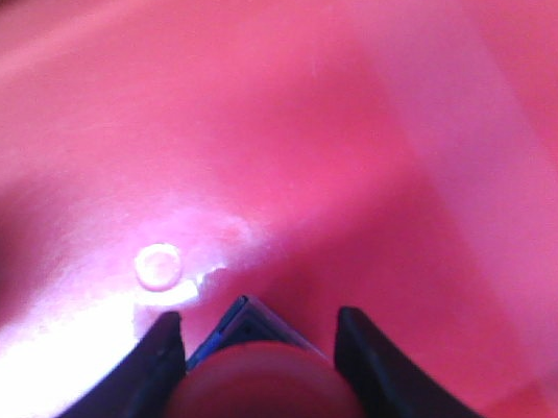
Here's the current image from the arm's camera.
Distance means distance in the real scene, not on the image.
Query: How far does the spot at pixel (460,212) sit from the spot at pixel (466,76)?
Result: about 4.4cm
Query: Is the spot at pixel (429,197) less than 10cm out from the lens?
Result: no
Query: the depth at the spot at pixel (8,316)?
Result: about 16.7cm
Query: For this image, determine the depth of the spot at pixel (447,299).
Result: about 16.9cm
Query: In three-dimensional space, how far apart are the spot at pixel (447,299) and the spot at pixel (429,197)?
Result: about 3.3cm
